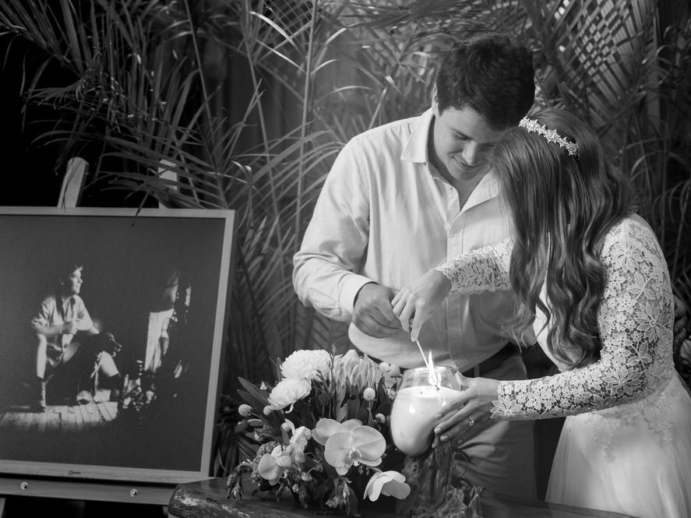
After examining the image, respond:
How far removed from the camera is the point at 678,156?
3.13 metres

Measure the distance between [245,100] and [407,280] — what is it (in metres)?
1.72

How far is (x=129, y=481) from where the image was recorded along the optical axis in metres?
2.41

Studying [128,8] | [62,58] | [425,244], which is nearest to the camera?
[425,244]

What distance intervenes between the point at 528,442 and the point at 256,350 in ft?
3.38

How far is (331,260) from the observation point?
7.43 feet

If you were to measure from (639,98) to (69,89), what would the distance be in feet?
6.27

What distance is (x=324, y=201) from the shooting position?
2340mm

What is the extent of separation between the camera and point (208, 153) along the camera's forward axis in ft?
9.42

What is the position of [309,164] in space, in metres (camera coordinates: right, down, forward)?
(-0.13, -0.35, 3.31)

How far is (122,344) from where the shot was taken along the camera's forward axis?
2540 mm

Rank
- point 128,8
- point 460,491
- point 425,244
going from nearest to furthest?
1. point 460,491
2. point 425,244
3. point 128,8

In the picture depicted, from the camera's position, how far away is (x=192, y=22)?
2985 millimetres

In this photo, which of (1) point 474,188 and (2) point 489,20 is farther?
(2) point 489,20

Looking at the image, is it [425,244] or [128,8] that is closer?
[425,244]

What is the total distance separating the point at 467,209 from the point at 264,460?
1.05 m

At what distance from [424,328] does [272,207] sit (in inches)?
42.7

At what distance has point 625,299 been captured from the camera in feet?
5.09

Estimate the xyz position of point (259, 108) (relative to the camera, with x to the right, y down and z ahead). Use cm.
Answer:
(-29, -50, 296)

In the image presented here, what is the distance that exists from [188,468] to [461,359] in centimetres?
81

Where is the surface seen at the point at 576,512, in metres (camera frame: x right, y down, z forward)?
(0.40, 0.44, 1.54)

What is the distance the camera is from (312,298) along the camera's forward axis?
7.23 ft

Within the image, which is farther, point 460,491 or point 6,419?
point 6,419
